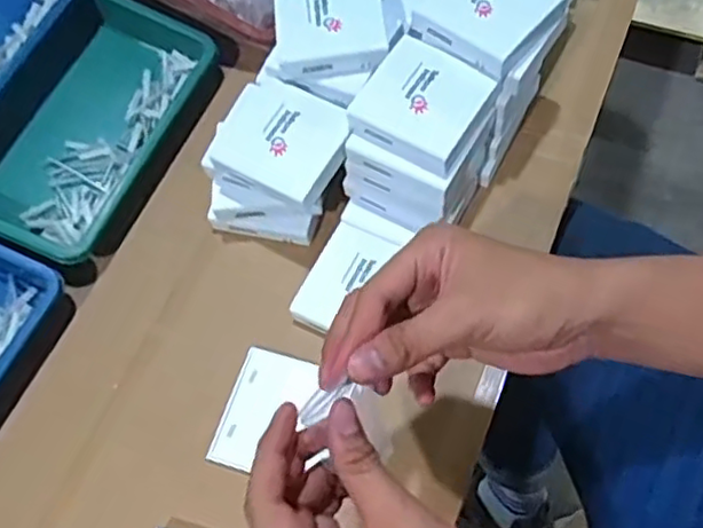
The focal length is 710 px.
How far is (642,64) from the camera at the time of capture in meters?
1.480

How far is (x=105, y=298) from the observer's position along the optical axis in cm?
59.2

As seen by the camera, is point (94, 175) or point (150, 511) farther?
point (94, 175)

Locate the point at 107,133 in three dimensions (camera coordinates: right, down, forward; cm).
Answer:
(-21.0, -11.4, 63.2)

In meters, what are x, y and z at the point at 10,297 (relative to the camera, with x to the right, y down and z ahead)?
(-0.265, 0.025, 0.583)

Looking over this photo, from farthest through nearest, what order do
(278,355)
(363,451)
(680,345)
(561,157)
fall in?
(561,157) → (278,355) → (680,345) → (363,451)

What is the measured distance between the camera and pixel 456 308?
345 mm

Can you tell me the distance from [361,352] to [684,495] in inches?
9.43

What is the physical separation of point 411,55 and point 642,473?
0.336 meters

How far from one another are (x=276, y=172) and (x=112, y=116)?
7.99 inches

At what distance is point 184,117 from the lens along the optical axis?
0.649m

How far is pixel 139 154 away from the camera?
2.056 ft

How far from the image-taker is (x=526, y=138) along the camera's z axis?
609mm

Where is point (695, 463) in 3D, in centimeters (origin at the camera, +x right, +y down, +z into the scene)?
(21.8, 12.6, 44.0)

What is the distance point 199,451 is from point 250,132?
24.6 cm

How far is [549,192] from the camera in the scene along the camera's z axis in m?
0.590

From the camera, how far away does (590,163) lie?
54.89 inches

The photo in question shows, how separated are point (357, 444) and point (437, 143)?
0.785 ft

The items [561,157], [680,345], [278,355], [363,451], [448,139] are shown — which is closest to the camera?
[363,451]

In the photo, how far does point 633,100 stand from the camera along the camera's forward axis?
146.5 cm

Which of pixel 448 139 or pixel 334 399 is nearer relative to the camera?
pixel 334 399

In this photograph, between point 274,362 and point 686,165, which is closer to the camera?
point 274,362

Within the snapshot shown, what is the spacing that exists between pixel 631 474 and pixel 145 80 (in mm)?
515
